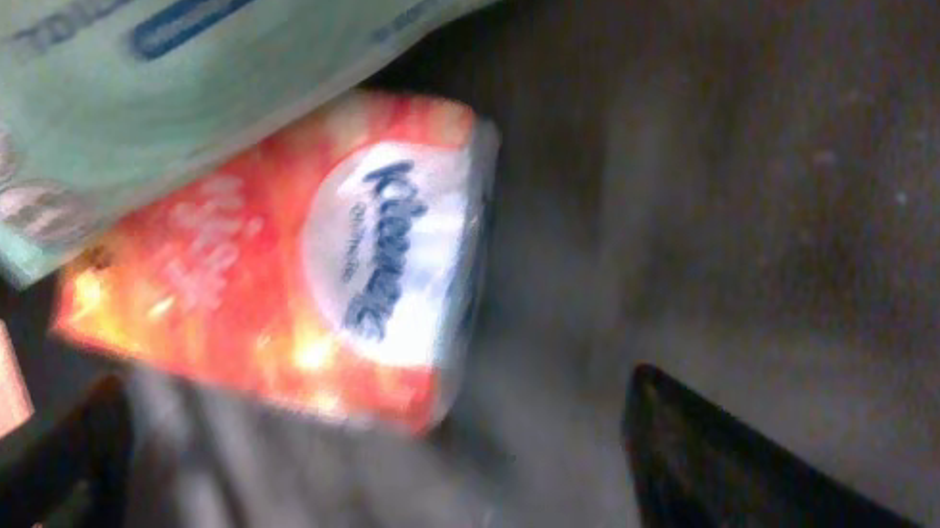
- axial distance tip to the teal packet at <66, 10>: 0.9 cm
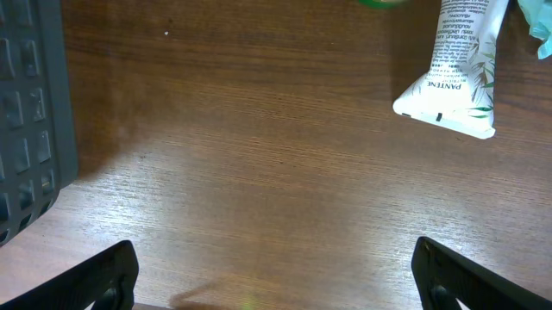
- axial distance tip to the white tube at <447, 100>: 13.1 cm
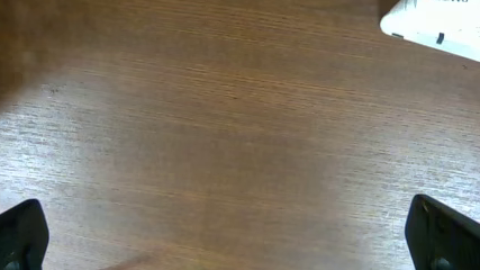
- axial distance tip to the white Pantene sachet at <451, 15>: 13.1 cm
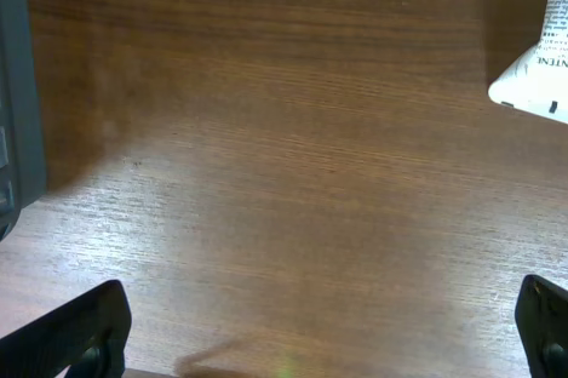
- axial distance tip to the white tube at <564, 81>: 13.1 cm
